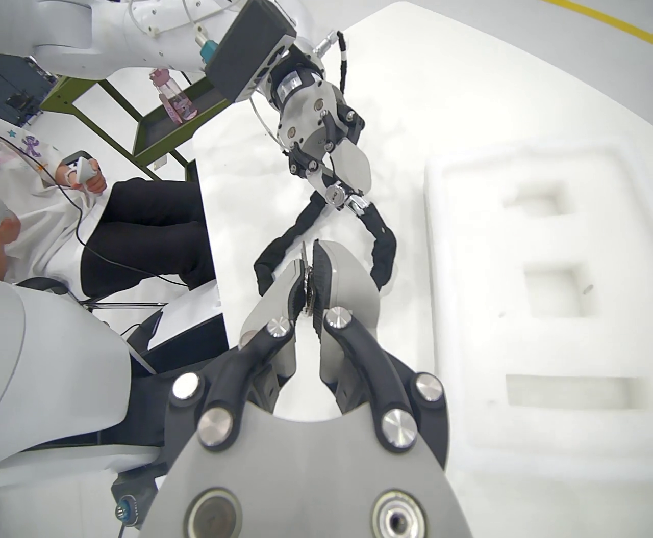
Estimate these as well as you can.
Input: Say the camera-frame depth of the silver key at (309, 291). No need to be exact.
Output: The silver key at (309, 291) appears at a camera distance of 12 cm.
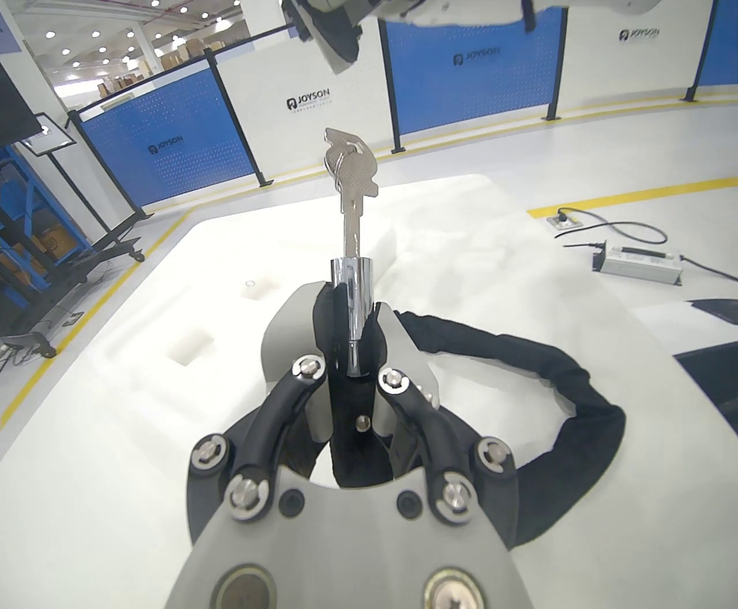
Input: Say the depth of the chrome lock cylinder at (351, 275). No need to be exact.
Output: The chrome lock cylinder at (351, 275) appears at a camera distance of 11 cm.
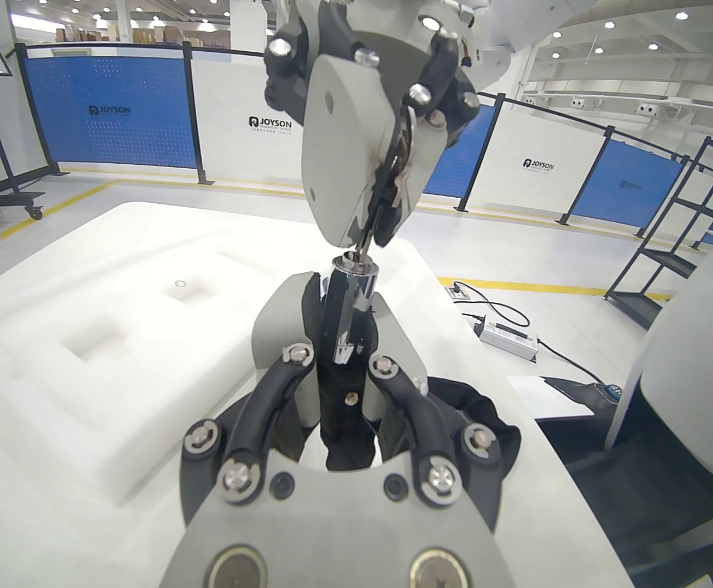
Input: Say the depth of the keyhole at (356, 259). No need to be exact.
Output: The keyhole at (356, 259) appears at a camera distance of 11 cm.
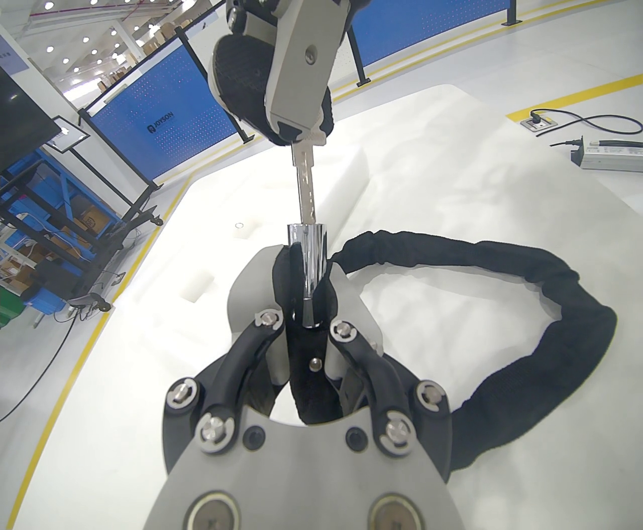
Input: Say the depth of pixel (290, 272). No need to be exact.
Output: Pixel (290, 272) appears at a camera distance of 12 cm.
